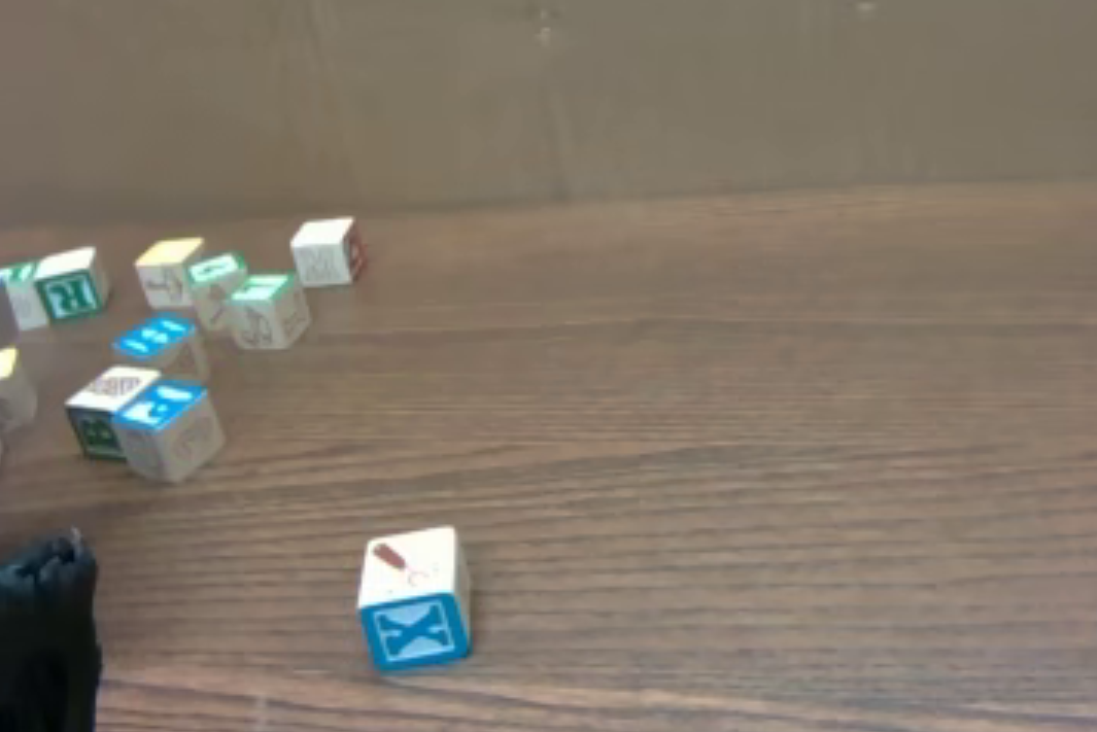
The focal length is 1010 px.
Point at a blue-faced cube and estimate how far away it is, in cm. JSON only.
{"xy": [162, 344], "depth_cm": 47.9}
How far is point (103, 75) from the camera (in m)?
0.685
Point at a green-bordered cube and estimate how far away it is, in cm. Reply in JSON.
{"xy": [273, 313], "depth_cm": 51.8}
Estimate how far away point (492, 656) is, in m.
0.326
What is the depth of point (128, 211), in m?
0.733
